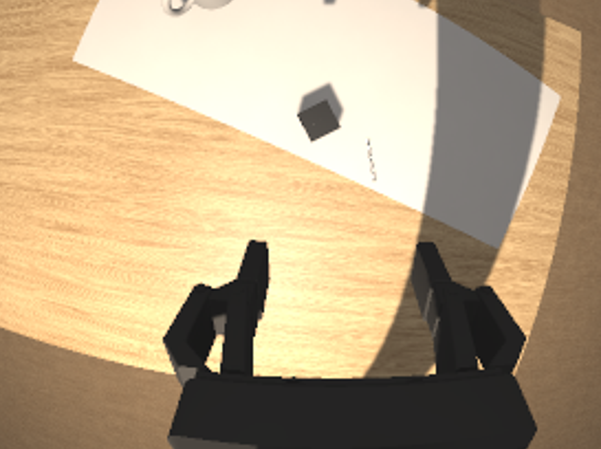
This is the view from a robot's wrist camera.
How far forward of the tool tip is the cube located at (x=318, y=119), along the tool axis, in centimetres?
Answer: 28.2 centimetres.
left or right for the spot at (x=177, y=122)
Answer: Left.
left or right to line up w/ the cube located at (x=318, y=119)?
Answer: Left.
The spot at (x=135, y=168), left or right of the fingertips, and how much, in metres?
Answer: Left: 0.261 metres.
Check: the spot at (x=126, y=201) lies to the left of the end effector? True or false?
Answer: True.
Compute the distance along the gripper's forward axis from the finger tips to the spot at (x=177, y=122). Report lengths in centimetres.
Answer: 30.5 centimetres.
